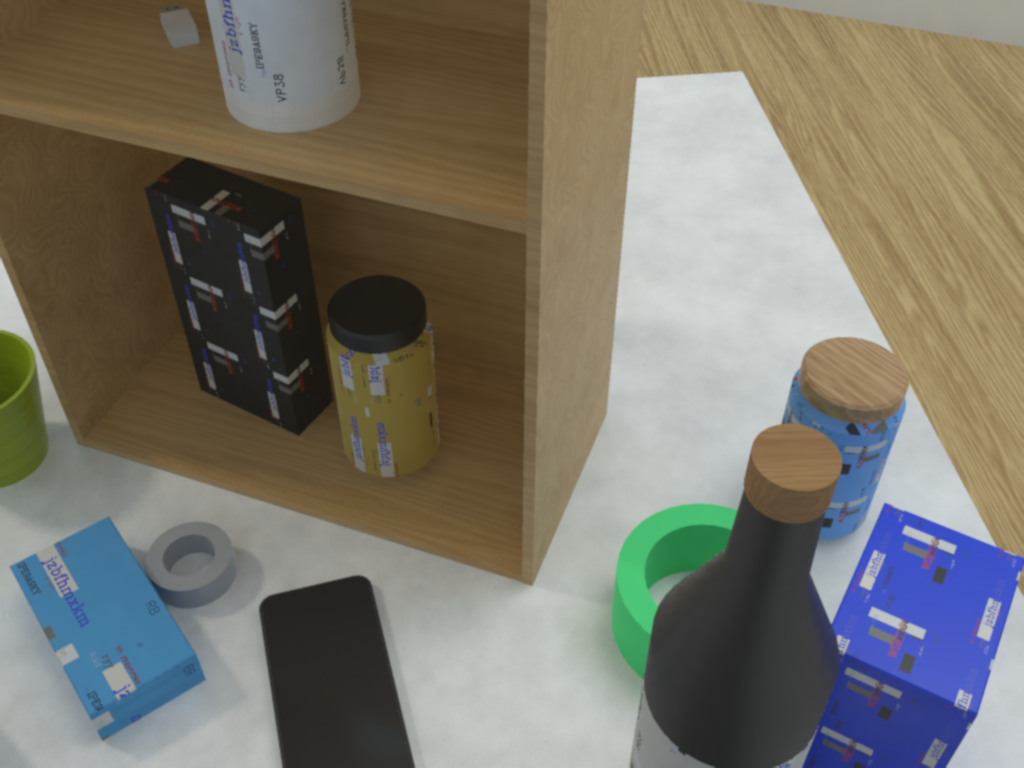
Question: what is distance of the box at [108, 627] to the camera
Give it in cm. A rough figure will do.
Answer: 64 centimetres

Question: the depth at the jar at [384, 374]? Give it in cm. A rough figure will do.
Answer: 67 centimetres

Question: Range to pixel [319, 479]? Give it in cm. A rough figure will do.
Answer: 75 centimetres

